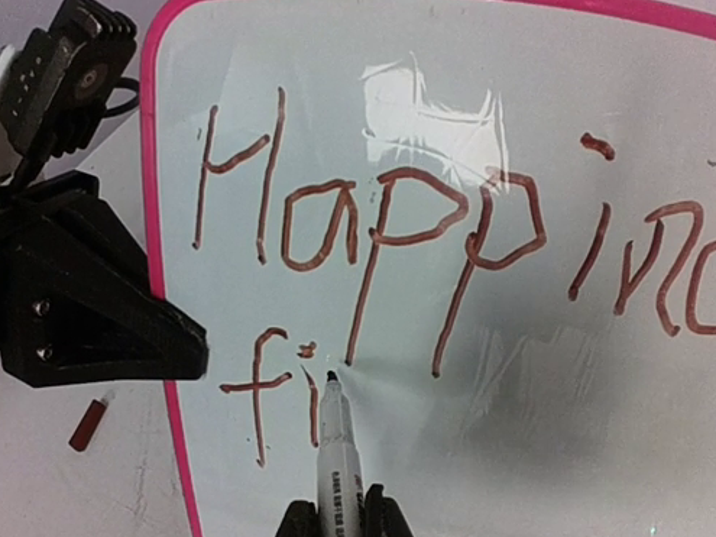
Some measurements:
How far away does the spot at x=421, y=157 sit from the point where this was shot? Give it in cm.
12.2 cm.
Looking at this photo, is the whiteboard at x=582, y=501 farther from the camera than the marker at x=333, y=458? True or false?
True.
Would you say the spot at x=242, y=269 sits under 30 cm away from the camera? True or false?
True.
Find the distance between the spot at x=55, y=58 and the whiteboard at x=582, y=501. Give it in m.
0.215 m.
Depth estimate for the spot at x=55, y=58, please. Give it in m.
0.122 m.
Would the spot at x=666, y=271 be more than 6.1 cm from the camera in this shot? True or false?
True.
